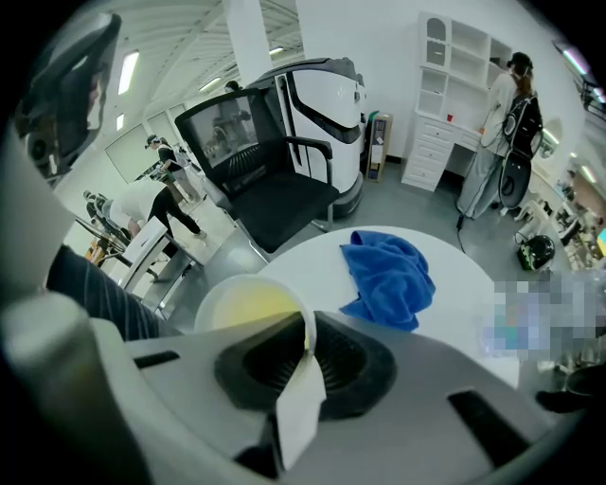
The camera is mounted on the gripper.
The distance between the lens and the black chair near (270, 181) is 0.81 m.
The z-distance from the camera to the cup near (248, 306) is 0.11 m.
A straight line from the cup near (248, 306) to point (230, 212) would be 0.41 m long.
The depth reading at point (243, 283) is 0.11 m.
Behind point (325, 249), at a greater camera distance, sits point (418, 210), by 0.90 m.
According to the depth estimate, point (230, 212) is 0.43 m from the camera.
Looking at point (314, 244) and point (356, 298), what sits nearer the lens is point (356, 298).
